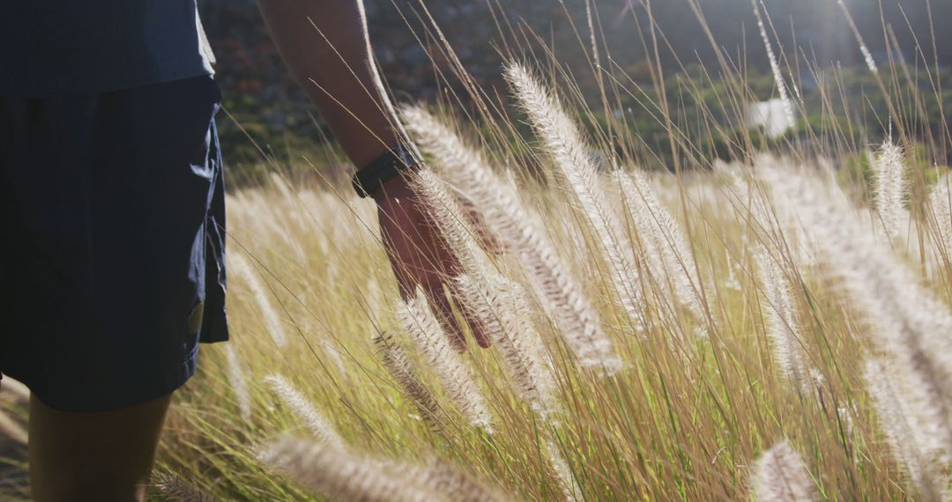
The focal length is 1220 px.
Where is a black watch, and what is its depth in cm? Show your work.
Pixel: (383, 170)
Opposite edges: (354, 188), (412, 152)
Apparent size = sqrt((412 - 354)^2 + (188 - 152)^2) = 68 px
True size ≈ 6.7 cm
Distance from the camera = focal length * true size / apparent size = 1220 * 6.7 / 68 = 120.2 cm
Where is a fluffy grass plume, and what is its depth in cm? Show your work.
Pixel: (516, 238)
Opposite edges: (418, 107), (618, 369)
Apparent size = sqrt((618 - 418)^2 + (369 - 107)^2) = 330 px
True size ≈ 23.9 cm
Distance from the camera = focal length * true size / apparent size = 1220 * 23.9 / 330 = 88.4 cm
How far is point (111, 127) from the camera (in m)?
1.095
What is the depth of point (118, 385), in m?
1.082
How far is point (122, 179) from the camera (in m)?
1.086
